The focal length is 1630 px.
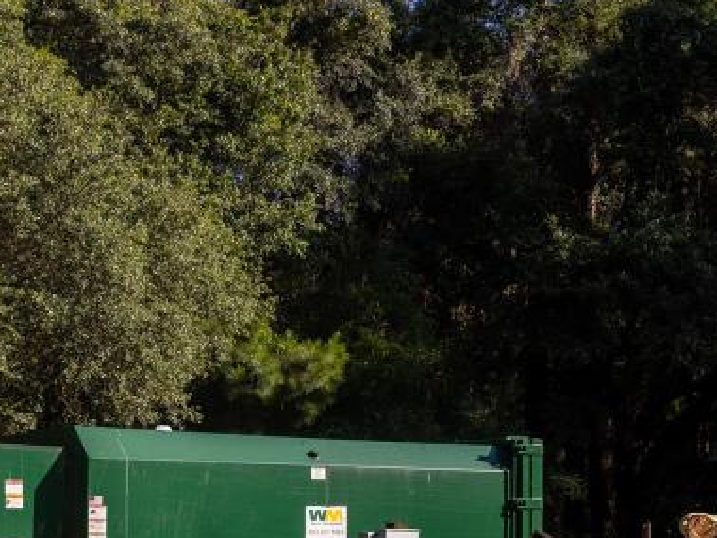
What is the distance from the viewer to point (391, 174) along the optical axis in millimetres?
29697

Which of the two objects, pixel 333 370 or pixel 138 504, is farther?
pixel 333 370

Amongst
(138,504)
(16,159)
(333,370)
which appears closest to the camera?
(138,504)

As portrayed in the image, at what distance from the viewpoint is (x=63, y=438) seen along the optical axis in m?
14.3

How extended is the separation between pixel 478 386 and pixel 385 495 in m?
13.3

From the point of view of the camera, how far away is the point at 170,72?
2554 centimetres

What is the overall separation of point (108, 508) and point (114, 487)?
18 centimetres

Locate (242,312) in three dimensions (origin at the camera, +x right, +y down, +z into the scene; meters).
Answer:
(-1.65, 0.63, 23.48)

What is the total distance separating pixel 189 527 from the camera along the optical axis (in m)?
14.4

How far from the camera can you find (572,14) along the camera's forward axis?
30297 millimetres

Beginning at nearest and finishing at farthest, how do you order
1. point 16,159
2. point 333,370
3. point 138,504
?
point 138,504 → point 16,159 → point 333,370

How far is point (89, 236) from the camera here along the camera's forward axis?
1913 centimetres

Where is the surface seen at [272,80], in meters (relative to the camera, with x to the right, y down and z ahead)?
(-1.36, -3.00, 26.59)

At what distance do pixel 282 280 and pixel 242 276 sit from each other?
339cm

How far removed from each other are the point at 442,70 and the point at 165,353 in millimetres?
13405

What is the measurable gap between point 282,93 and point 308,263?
112 inches

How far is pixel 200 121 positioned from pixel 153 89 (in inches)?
40.6

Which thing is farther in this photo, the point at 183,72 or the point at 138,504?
the point at 183,72

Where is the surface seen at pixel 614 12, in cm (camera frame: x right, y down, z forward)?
(460, -460, 2956)

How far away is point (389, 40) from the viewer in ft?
104

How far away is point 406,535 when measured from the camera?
1428 centimetres

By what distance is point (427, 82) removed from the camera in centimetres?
3133
